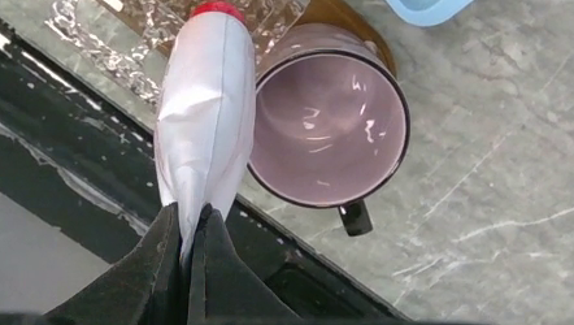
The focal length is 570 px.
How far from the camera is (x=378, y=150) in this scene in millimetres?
332

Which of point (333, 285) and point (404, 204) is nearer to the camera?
point (404, 204)

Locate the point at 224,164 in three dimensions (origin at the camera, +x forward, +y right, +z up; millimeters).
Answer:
(151, -17, 0)

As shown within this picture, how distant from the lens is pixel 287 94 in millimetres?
374

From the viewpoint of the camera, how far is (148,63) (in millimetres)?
288

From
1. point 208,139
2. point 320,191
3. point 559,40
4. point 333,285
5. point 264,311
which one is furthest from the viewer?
point 333,285

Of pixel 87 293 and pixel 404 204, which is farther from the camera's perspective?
pixel 404 204

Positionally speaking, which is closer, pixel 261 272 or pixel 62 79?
pixel 62 79

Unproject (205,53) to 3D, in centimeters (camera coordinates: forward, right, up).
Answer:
(18.1, -2.7, 3.5)

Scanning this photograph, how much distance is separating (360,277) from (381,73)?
24.2 cm

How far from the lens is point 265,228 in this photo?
0.460 m

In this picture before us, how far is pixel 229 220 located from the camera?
1.495ft

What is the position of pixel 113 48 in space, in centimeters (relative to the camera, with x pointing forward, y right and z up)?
(28.3, -9.0, 5.9)

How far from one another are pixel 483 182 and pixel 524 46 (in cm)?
10.5

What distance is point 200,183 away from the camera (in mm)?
143

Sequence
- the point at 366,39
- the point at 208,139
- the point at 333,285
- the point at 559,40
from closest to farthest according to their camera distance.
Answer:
1. the point at 208,139
2. the point at 366,39
3. the point at 559,40
4. the point at 333,285

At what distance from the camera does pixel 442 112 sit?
0.418 m

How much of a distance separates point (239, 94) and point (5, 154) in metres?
0.324

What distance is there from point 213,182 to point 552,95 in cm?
34.0

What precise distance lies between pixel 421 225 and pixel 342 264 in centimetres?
7.1

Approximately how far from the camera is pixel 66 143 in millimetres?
422

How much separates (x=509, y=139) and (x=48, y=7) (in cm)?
34.3

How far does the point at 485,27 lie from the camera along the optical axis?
1.283 feet
